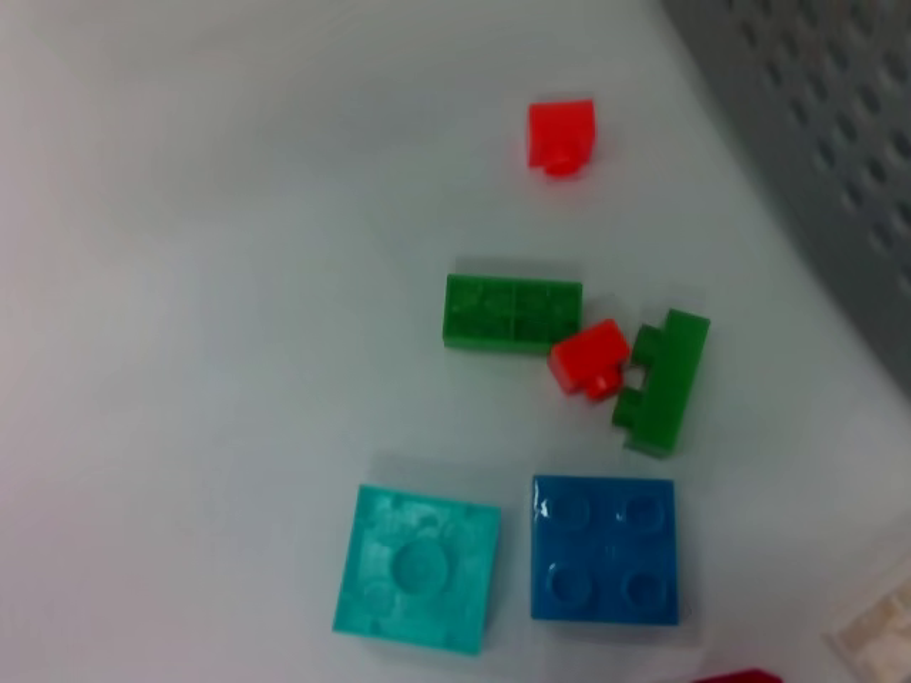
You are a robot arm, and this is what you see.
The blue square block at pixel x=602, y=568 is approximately 31 millimetres in width.
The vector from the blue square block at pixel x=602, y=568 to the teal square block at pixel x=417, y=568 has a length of 40 millimetres.
